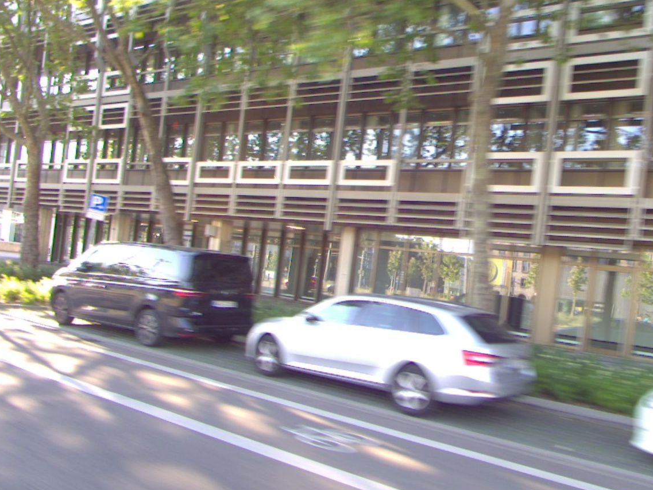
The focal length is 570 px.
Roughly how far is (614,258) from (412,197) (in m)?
6.37

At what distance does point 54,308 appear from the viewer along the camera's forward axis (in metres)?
13.4

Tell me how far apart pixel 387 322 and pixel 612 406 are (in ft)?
12.5

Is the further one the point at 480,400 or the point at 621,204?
the point at 621,204

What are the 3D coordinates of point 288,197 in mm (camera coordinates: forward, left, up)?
(21297, 1285, 1613)

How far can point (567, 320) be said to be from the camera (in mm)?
22974

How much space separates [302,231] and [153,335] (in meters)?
14.6

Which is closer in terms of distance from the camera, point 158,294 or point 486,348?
point 486,348

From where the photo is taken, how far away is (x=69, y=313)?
13.0 meters

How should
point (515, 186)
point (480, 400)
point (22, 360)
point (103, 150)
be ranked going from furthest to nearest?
1. point (103, 150)
2. point (515, 186)
3. point (22, 360)
4. point (480, 400)

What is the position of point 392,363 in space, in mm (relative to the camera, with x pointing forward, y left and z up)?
(7468, -885, -1519)

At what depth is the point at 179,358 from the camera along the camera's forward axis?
10409mm

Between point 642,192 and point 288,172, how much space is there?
40.2ft

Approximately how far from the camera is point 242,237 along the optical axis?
105ft

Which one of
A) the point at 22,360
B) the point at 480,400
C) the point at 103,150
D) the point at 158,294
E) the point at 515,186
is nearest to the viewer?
the point at 480,400

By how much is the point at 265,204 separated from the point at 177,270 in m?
11.2

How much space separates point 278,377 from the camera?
9.12 meters

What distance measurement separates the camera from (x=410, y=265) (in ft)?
78.0

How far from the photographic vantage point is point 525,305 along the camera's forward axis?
79.6ft

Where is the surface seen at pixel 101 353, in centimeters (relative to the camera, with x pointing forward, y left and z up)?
(1026, 376, -180)

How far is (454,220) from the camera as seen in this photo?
55.2 feet

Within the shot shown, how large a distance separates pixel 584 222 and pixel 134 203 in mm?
19889

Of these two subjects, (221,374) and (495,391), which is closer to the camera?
(495,391)
